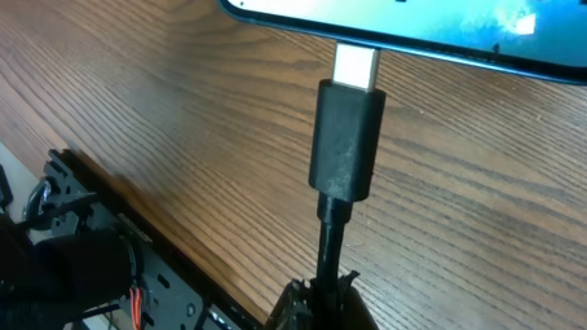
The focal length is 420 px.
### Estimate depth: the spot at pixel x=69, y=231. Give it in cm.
I'd say 42.7cm.

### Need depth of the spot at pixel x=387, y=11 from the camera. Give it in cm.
Close to 6.4cm.

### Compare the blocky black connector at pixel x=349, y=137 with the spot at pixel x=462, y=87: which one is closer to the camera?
The blocky black connector at pixel x=349, y=137 is nearer.

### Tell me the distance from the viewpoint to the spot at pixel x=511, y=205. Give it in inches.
9.5in or so.

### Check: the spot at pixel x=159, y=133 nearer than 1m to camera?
yes

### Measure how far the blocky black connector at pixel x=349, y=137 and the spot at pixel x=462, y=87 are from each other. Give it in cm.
Estimated: 19.9cm.

